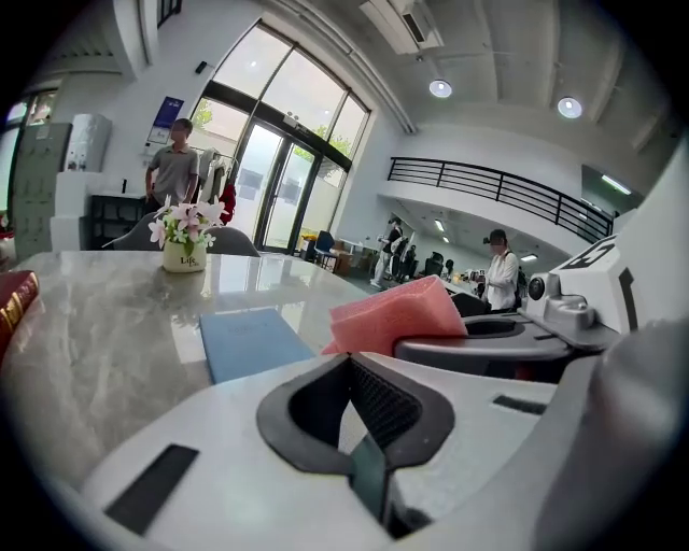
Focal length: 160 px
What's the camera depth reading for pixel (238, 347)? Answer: roughly 0.21 m
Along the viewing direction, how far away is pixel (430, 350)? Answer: roughly 0.08 m
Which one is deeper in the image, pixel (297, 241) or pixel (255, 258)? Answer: pixel (297, 241)
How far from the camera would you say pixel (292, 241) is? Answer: roughly 3.55 m
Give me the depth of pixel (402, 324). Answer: roughly 0.10 m
